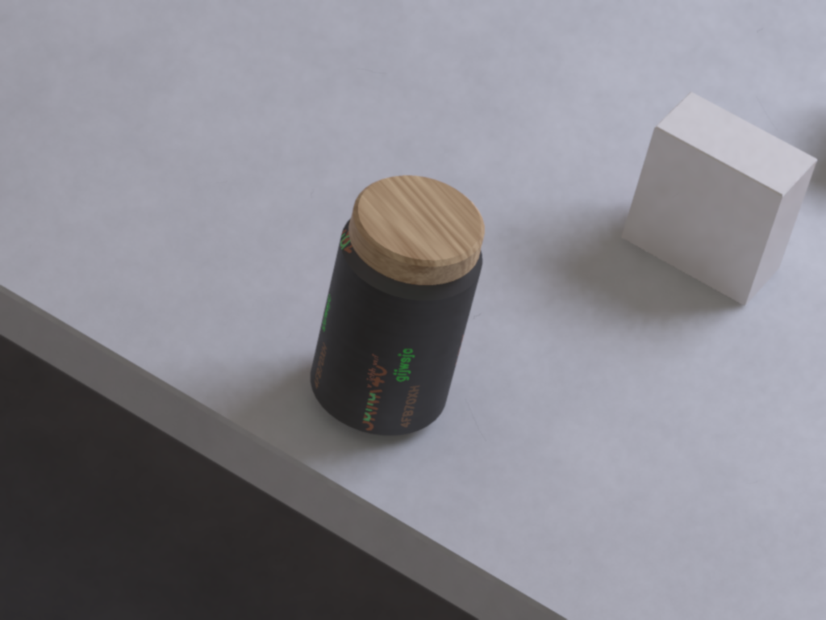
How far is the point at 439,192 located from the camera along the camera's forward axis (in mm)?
1469

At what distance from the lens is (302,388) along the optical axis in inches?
60.01

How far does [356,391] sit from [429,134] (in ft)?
0.744

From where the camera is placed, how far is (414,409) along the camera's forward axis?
58.89 inches

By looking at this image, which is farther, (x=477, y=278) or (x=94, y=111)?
(x=94, y=111)

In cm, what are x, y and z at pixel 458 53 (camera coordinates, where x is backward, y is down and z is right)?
(-172.5, -13.4, 2.4)

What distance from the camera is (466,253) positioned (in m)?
1.444

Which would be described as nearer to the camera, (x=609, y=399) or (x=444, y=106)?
(x=609, y=399)

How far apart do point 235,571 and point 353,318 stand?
86.8 centimetres

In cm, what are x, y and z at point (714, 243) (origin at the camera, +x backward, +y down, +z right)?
(-161.0, -3.3, 14.7)

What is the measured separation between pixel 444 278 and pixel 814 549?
0.721 ft

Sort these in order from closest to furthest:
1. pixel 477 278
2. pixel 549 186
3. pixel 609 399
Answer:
pixel 477 278, pixel 609 399, pixel 549 186

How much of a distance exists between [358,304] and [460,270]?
0.160ft

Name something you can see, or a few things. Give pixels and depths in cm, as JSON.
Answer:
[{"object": "box", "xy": [718, 198], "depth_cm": 159.4}]

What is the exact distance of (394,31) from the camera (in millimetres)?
1729

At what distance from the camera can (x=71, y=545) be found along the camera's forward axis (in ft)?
7.538

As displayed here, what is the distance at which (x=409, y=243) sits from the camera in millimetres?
1441

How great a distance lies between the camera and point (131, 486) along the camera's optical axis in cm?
234.8
